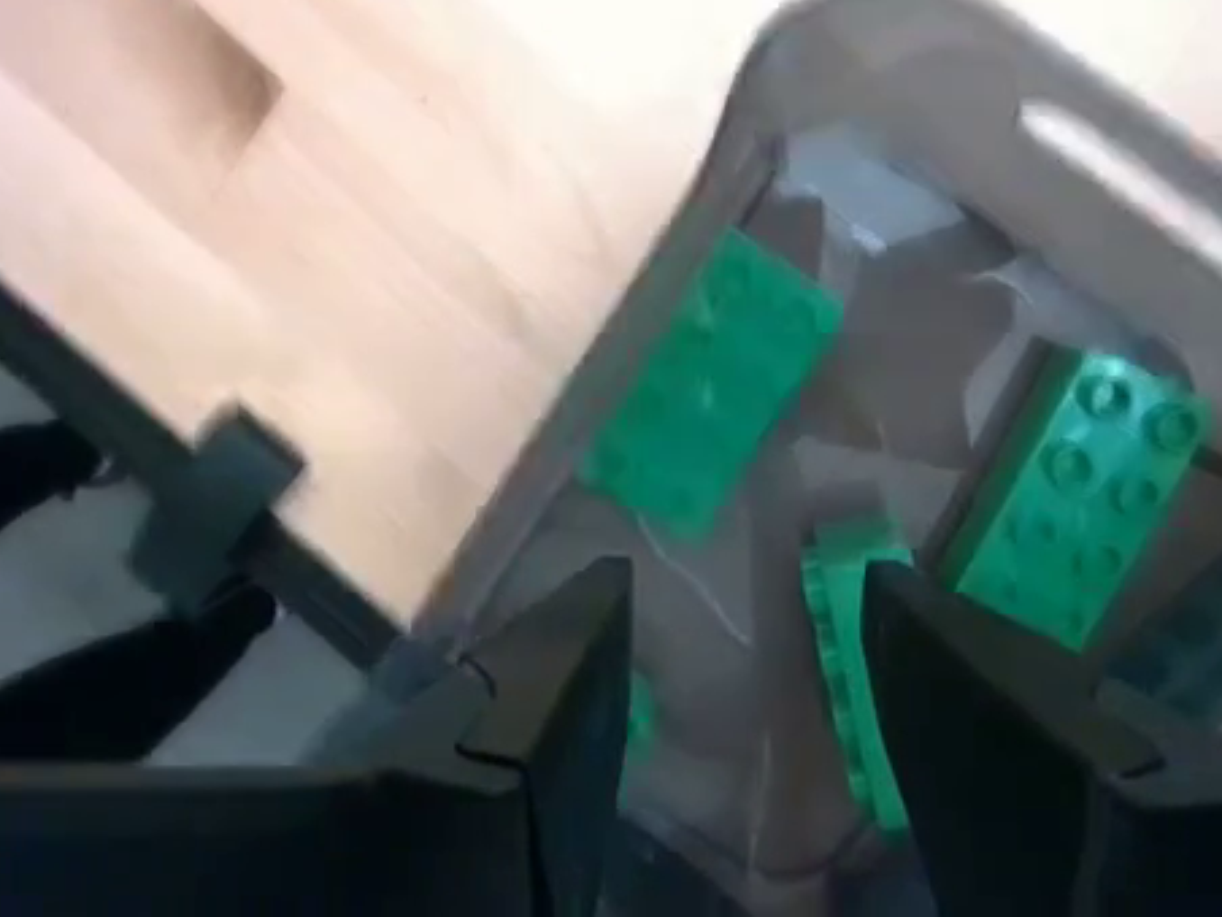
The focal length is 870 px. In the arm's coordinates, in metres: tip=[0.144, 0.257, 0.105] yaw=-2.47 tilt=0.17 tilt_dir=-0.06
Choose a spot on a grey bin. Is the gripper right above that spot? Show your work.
Grey bin: pixel (1077, 269)
Spot straight below the gripper: (773, 436)
Error right in the picture ~ 0.068 m
Error up in the picture ~ 0.034 m
Picture right, in the arm's axes = (cos(yaw), sin(yaw)) = (cos(-2.47), sin(-2.47)) = (-0.783, -0.622)
Picture up, in the arm's axes = (-sin(yaw), cos(yaw)) = (0.622, -0.783)
Move = error right * picture right + error up * picture up = 0.068 * (-0.783, -0.622) + 0.034 * (0.622, -0.783) = (-0.032, -0.069) m
Target = tip + move = (0.144, 0.257) + (-0.032, -0.069) = (0.112, 0.188) m
Length of the move = sqrt((-0.032)**2 + (-0.069)**2) = 0.076 m
Lined up (within 0.02 m)? 0.076 >= 0.02, so no
